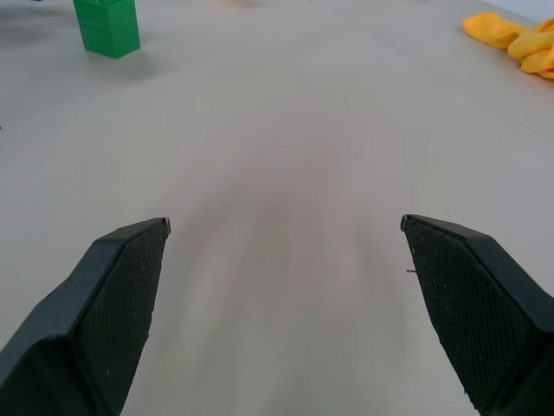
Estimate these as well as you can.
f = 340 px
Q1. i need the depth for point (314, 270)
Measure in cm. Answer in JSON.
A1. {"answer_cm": 15.6}

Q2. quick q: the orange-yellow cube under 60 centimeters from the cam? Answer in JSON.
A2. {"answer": null}

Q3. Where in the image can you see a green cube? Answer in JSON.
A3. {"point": [108, 26]}

